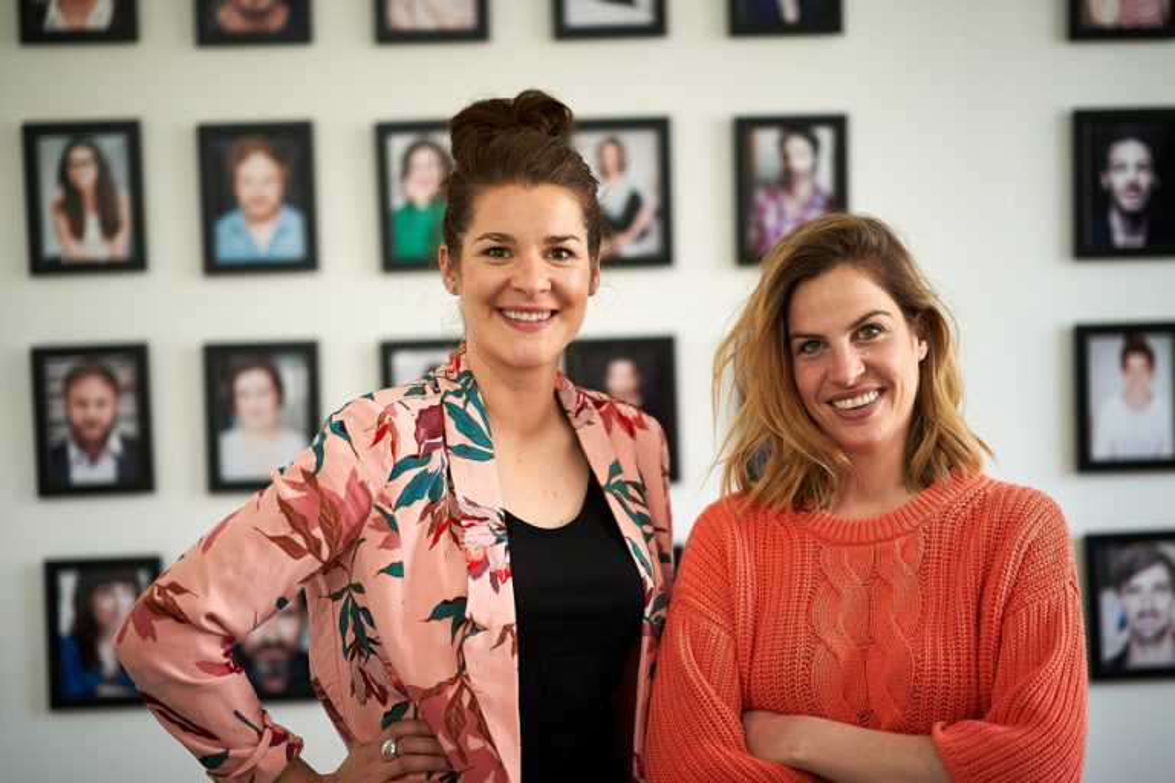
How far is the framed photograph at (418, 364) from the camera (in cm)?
293.2
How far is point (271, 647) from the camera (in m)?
2.922
